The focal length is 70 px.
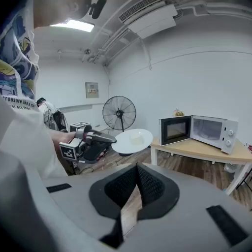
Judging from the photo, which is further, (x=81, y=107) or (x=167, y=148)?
(x=81, y=107)

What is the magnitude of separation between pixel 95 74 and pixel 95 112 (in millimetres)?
1380

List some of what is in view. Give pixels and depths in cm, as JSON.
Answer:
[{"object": "plate", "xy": [133, 140], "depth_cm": 24.4}]

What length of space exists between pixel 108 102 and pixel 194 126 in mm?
1576

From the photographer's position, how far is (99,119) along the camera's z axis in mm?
2638

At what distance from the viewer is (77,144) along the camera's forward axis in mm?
202

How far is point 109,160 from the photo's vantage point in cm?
168.8

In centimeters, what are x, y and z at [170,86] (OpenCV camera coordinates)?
(83.4, -78.0, 118.3)

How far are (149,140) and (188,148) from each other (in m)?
0.509

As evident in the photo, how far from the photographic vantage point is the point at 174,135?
1.916 ft

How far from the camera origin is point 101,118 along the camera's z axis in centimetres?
267.7

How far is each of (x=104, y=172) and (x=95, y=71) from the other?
320.6cm

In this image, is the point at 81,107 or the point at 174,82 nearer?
the point at 174,82

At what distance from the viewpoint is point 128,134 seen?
28.9 cm

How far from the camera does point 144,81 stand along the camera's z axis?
158.4cm

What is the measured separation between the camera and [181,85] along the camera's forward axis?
101.1 centimetres

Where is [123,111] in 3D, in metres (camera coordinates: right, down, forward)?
(-0.066, -0.324, 1.713)

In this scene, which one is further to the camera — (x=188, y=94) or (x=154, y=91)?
(x=154, y=91)
